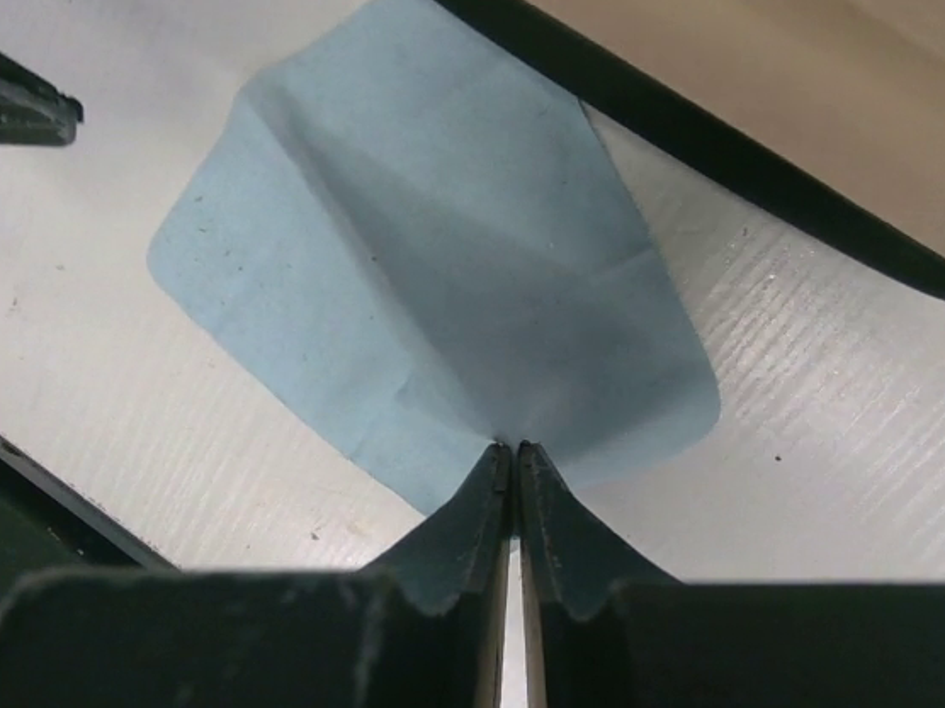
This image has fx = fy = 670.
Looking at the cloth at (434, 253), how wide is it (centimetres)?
Best guess: 14.5 centimetres.
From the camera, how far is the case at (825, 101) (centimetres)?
The camera is 14.9 centimetres from the case at (825, 101).
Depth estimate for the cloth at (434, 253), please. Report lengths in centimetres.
Looks like 17.3 centimetres.
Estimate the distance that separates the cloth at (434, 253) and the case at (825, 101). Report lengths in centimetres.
It comes to 9.9 centimetres.
